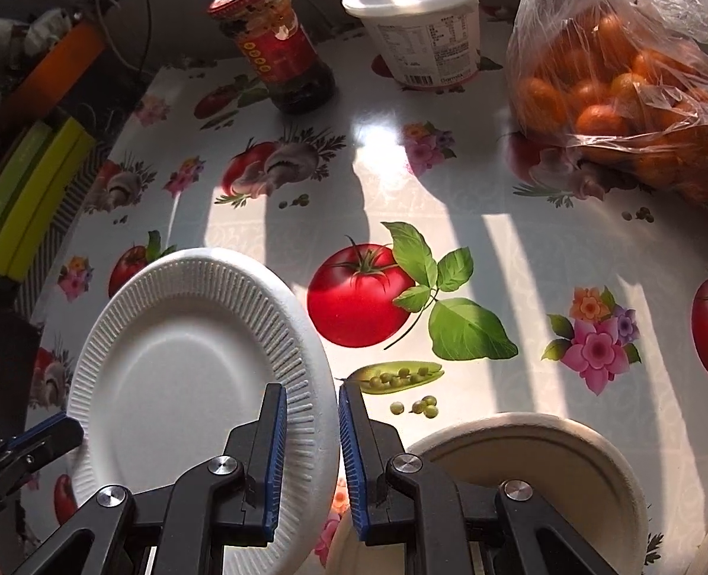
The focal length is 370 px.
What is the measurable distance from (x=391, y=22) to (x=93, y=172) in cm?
52.6

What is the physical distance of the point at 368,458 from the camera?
8.4cm

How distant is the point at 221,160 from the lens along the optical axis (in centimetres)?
33.4

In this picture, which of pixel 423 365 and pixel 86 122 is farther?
pixel 86 122

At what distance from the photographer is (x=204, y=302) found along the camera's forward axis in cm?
16.1

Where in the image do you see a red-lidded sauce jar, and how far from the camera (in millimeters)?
(279, 46), 253 millimeters

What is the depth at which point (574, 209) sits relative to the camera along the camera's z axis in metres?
0.20

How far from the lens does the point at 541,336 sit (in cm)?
17.6

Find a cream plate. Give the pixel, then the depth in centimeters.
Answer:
[565,500], 11.9 centimeters

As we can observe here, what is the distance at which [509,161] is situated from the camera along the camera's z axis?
0.739 ft

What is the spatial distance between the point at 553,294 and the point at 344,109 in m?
0.24

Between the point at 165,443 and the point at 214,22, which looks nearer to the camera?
the point at 165,443

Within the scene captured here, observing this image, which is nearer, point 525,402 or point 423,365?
point 525,402

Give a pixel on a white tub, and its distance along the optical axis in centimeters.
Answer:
[421, 25], 21.4 centimeters

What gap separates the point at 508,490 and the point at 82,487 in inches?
8.56

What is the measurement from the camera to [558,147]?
217 millimetres

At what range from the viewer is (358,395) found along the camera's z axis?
0.11 meters

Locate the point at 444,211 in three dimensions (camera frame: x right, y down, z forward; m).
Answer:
(0.058, -0.048, 0.226)

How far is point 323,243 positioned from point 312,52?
187 millimetres

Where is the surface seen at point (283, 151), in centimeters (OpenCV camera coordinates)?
(-6.0, -12.1, 30.4)
